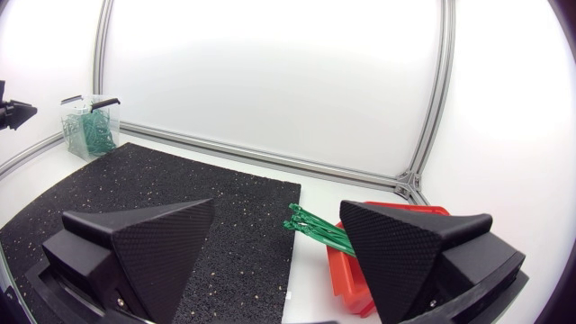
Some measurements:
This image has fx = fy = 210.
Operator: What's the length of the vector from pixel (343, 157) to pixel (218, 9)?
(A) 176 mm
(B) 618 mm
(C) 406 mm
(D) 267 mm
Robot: B
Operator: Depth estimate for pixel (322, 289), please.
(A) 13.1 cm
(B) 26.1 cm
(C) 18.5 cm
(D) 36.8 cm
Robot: B
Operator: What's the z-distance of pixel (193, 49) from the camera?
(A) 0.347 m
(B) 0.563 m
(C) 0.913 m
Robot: B
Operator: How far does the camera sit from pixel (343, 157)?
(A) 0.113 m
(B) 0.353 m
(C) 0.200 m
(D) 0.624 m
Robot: D
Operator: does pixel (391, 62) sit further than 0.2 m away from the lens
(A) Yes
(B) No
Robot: A
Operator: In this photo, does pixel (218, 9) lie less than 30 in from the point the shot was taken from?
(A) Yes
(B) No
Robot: A
